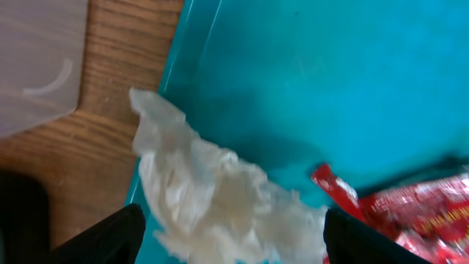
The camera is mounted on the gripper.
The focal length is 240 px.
Question: How far should the hand move laterally to line up with the shiny red wrapper (centimeters)?
Answer: right 12.7 centimeters

Question: Suppose you drive the end effector forward by 9 centimeters. Would you still come up short of the shiny red wrapper?
Answer: no

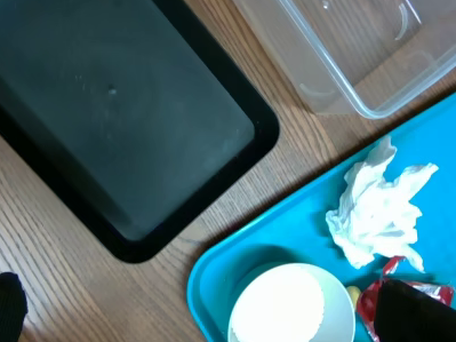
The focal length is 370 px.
Question: How far should the hand move laterally to line up with the black tray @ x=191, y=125 (centimeters)?
Answer: left 1.0 centimeters

Question: Suppose you drive the end effector forward by 10 centimeters. Would you still come up short of the black tray?
Answer: yes

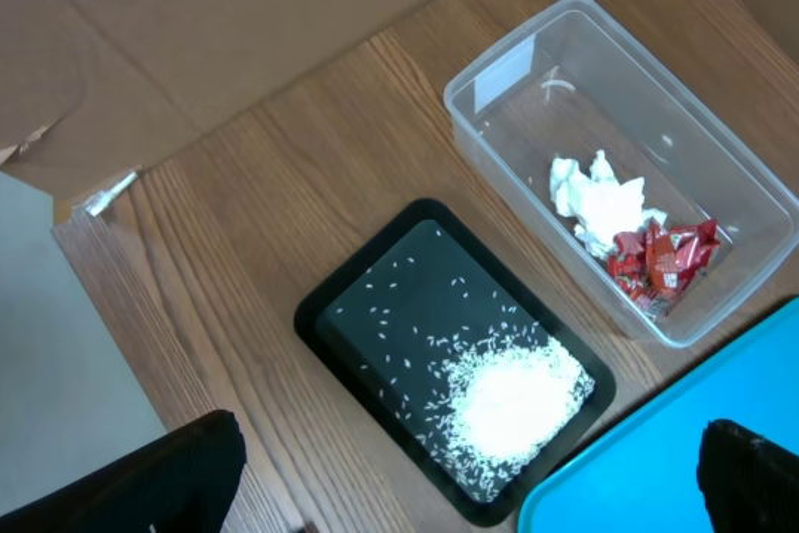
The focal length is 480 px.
Question: How far should the hand move laterally to line up with the black tray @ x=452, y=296 (centimeters)?
Answer: left 2.1 centimeters

Question: Suppose you drive the end effector forward by 20 centimeters. Would you still come up short of the black tray?
Answer: yes

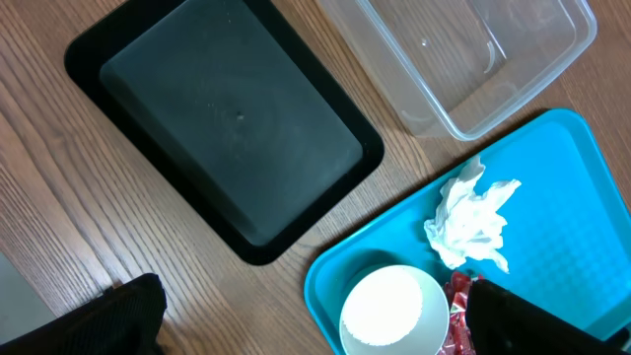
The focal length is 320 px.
Question: How far should the hand move laterally to line up with the black tray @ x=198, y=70 (centimeters)?
Answer: left 12.5 centimeters

Question: Suppose you drive the end effector forward by 60 centimeters. Would you still come up short of the black tray?
Answer: no

